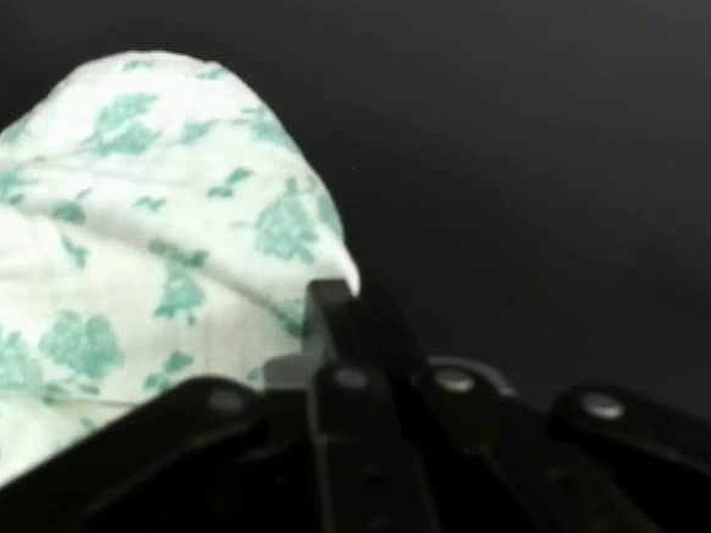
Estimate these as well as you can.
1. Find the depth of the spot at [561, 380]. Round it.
roughly 40 cm
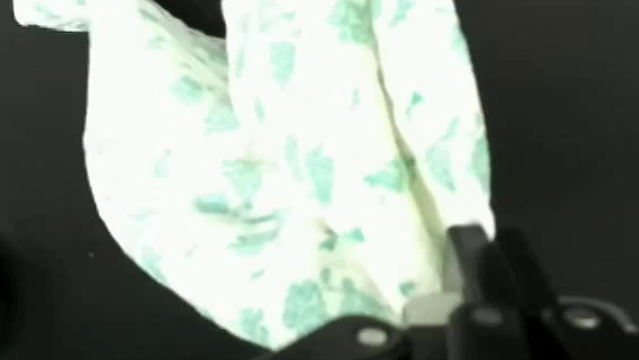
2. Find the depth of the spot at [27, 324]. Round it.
roughly 48 cm
